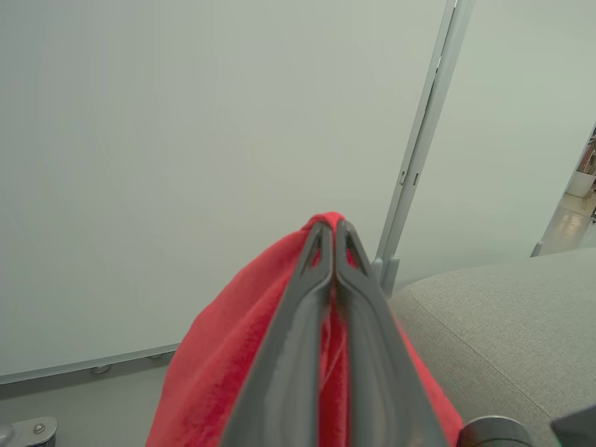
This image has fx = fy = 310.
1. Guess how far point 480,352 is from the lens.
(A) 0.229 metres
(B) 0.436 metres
B
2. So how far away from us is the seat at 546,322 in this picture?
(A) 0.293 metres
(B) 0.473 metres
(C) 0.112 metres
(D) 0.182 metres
B
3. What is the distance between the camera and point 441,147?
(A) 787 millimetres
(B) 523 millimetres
A
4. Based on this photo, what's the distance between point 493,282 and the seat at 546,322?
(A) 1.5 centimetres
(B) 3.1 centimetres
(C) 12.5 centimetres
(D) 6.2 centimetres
C
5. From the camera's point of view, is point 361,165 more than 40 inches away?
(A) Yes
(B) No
B
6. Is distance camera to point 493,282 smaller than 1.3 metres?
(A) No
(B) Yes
B
